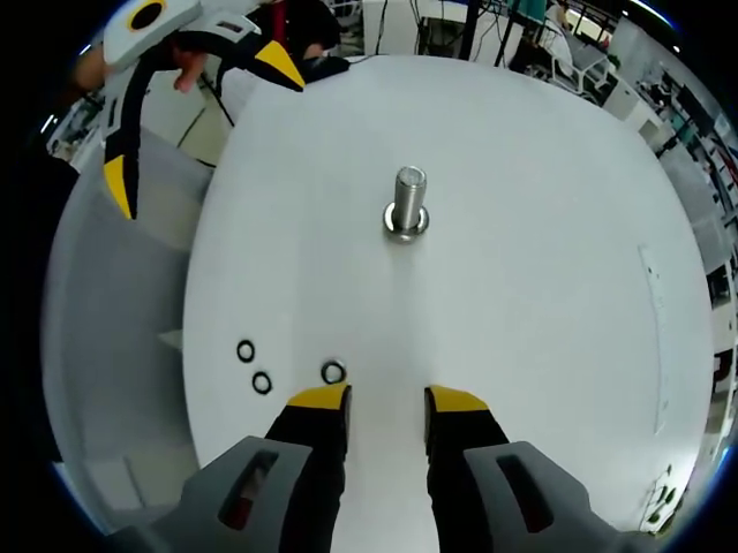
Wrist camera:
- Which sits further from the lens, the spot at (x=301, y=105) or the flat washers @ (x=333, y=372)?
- The spot at (x=301, y=105), by depth.
